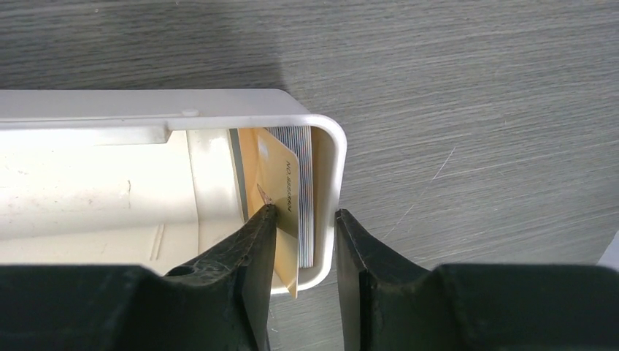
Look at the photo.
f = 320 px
<question>how far away is the white tray at pixel [331, 140] from the camera in this shot</question>
<answer>About 0.13 metres.</answer>
<question>Could you check which is nearer to the camera, point [452, 229] or the tan-gold card at pixel [279, 183]?</question>
<answer>The tan-gold card at pixel [279, 183].</answer>
<question>how about the striped card at pixel [305, 183], is it farther than 0.3 metres from the camera</question>
<answer>No.</answer>
